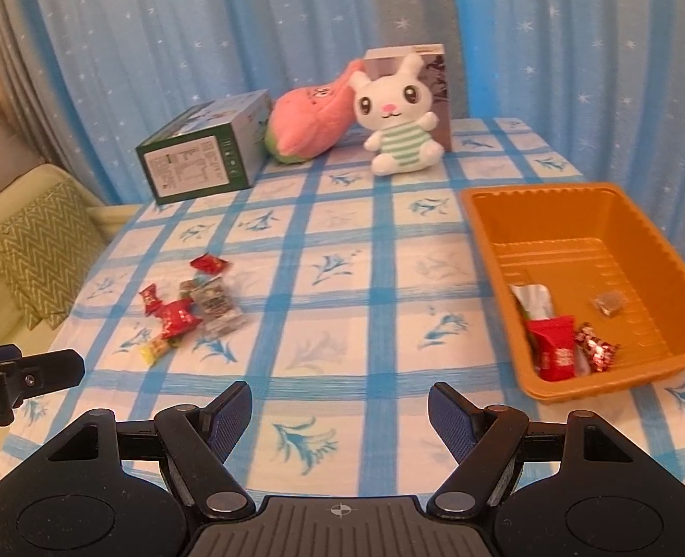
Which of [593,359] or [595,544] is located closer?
[595,544]

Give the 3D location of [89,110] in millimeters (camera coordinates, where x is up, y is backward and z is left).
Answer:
(617, -1098, 904)

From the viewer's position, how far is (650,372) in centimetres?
20.9

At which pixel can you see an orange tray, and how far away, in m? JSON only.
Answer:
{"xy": [597, 285], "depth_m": 0.363}

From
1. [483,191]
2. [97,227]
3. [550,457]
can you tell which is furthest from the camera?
[97,227]

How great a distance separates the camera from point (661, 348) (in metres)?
0.283

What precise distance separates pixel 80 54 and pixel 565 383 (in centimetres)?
152.1

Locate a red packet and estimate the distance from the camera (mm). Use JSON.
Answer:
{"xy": [555, 350], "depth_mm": 271}

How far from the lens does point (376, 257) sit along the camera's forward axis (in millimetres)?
462

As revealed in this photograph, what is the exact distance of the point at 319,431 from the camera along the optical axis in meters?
0.303

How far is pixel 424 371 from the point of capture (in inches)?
13.04

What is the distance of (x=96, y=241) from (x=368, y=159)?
1062mm

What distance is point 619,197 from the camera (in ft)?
1.239

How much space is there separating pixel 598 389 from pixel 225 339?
1.165ft

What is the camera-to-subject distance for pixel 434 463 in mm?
264

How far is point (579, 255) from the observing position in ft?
1.322

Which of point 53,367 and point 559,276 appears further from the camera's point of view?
point 559,276

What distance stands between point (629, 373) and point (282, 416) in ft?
0.919

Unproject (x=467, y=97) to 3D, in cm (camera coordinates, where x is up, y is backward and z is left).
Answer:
(40.9, -78.4, -28.1)
